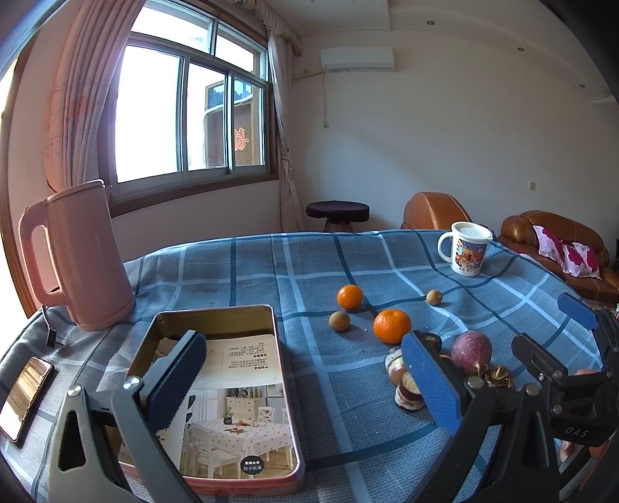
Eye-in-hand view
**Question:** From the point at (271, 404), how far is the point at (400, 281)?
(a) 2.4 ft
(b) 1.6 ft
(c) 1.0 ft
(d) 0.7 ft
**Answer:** c

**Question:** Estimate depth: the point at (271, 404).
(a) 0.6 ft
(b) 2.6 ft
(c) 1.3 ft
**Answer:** a

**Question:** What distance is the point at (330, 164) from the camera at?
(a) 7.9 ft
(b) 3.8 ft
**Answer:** a

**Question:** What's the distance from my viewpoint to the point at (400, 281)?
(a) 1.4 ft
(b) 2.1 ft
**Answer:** a

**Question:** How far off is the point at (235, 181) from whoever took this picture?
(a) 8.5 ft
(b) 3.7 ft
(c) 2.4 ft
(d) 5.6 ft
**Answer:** d

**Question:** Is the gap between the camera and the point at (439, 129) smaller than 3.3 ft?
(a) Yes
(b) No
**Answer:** b

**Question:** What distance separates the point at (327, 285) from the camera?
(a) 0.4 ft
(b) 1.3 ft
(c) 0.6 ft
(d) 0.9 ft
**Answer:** b

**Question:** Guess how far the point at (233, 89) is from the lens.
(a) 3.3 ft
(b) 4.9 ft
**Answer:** b

